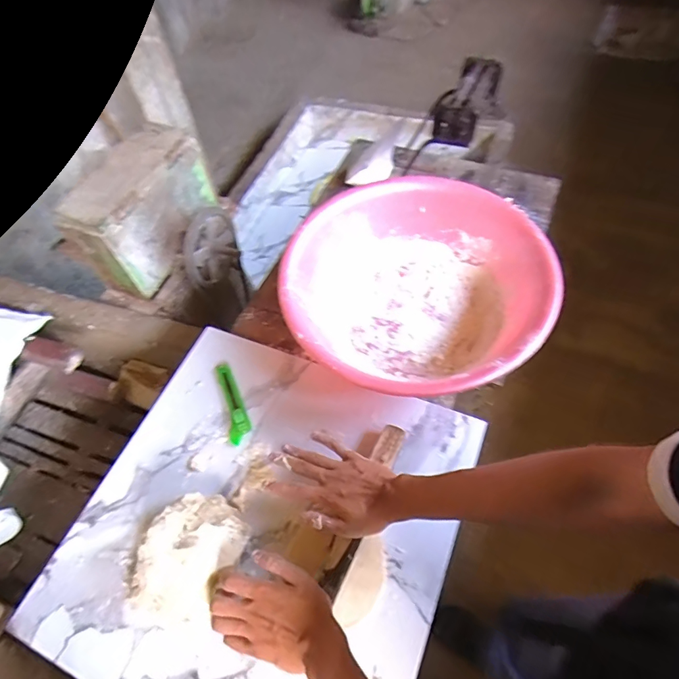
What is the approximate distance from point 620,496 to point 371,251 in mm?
581

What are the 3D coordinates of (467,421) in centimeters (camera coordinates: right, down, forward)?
(19.2, 12.3, 65.6)

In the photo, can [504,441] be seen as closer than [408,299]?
No

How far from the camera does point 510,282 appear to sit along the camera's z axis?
2.389ft

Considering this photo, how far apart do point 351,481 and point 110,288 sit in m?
0.821

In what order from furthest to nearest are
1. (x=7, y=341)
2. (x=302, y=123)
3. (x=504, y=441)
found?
(x=302, y=123)
(x=504, y=441)
(x=7, y=341)

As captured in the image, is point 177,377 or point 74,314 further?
point 74,314

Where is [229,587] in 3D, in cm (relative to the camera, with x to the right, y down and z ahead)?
(-12.4, 28.0, 49.6)

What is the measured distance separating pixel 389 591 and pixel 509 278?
0.505 metres

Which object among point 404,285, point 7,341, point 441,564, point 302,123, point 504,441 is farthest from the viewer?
point 302,123

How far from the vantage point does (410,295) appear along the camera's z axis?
793 millimetres

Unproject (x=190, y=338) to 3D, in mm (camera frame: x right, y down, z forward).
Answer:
(-366, -2, 1076)

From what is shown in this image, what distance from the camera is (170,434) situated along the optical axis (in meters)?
0.687

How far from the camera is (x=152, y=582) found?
52.2 centimetres

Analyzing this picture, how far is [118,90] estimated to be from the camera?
5.254 ft

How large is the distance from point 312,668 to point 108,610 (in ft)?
0.969

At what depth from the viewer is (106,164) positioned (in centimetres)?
97.2

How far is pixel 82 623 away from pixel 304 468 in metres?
0.342

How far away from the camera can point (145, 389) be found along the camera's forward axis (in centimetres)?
114.8

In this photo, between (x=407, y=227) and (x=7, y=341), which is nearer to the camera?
(x=407, y=227)

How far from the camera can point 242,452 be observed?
655mm

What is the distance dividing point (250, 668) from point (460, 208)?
29.47 inches

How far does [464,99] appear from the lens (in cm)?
67.2
